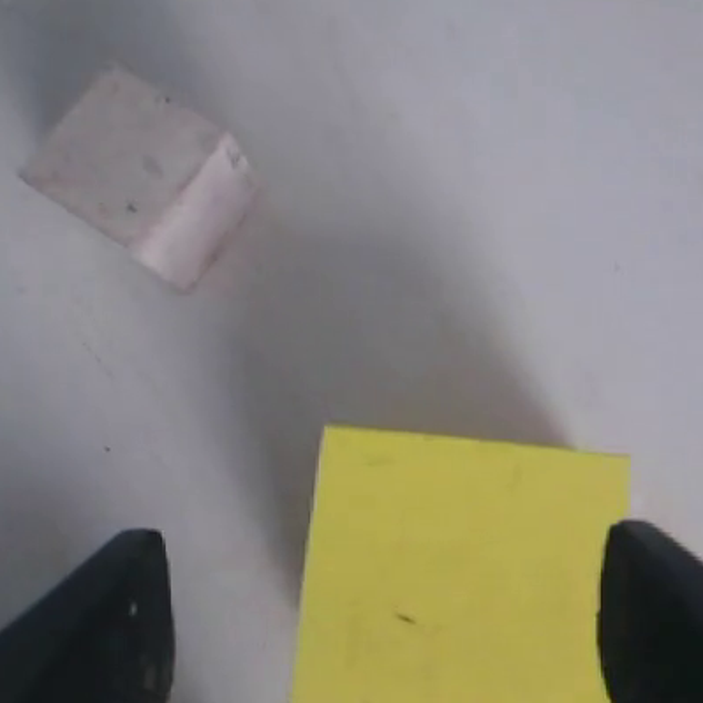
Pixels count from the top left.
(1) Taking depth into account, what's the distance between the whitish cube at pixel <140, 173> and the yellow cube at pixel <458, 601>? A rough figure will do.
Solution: 5 inches
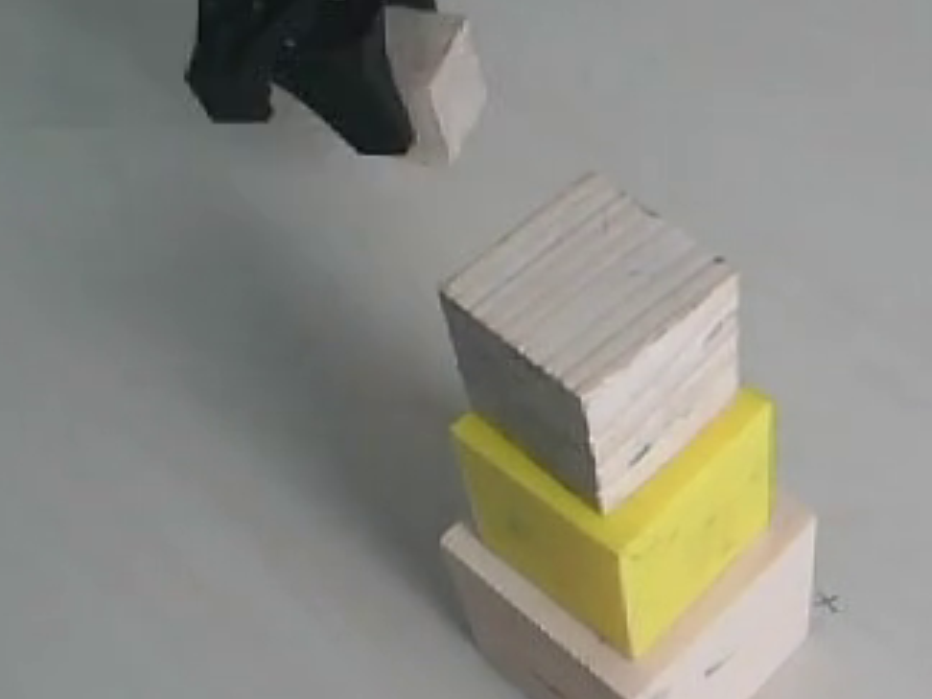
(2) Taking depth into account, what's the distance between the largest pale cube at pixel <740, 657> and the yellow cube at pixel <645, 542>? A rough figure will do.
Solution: 4 inches
